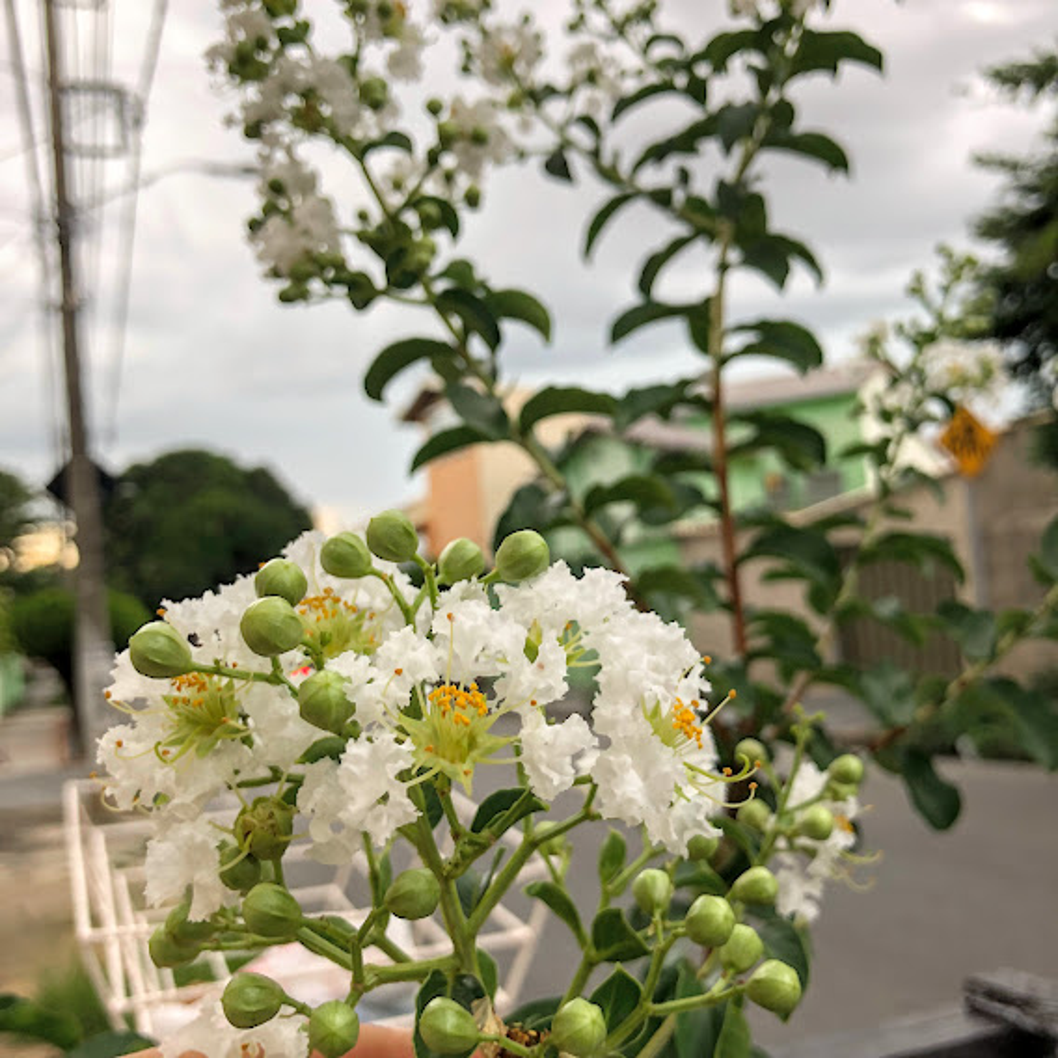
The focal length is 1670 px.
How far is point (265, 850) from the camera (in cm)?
31.2
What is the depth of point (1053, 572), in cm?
60.0
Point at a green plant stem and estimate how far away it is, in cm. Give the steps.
Position in the image: (522, 861)
Edge pixels: (468, 926), (595, 788)
Apparent size = sqrt((595 - 468)**2 + (926 - 788)**2) = 188 px
True size ~ 3.6 cm
Distance from the camera = focal length * true size / apparent size = 1670 * 3.6 / 188 = 32.0 cm
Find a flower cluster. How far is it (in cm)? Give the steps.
Position in the image: (401, 706)
Edge pixels: (105, 740), (703, 690)
Apparent size = sqrt((703 - 105)**2 + (740 - 690)**2) = 600 px
True size ~ 11.3 cm
Distance from the camera = focal length * true size / apparent size = 1670 * 11.3 / 600 = 31.5 cm
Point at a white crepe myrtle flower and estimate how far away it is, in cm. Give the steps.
Position in the image: (813, 854)
Edge pixels: (800, 917), (826, 773)
Apparent size = sqrt((826 - 800)**2 + (917 - 773)**2) = 146 px
True size ~ 3.8 cm
Distance from the camera = focal length * true size / apparent size = 1670 * 3.8 / 146 = 43.5 cm
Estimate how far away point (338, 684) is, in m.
0.30
